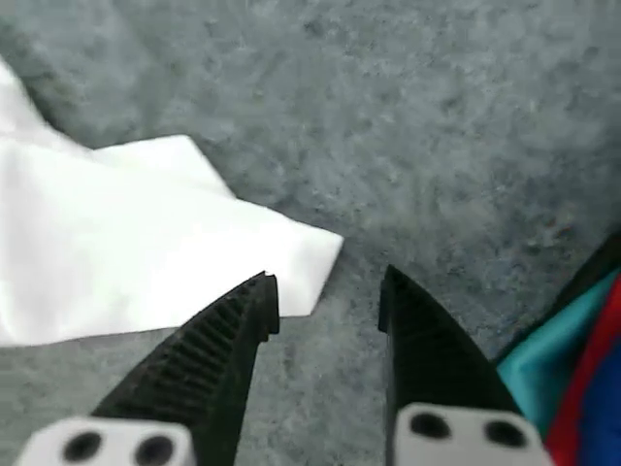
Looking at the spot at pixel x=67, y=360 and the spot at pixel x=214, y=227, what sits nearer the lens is the spot at pixel x=214, y=227.
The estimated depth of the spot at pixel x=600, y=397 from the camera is 11 cm.
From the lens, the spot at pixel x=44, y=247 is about 13 cm away.
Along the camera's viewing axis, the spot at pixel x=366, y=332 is 16 cm out.
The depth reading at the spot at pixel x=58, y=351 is 16 cm.
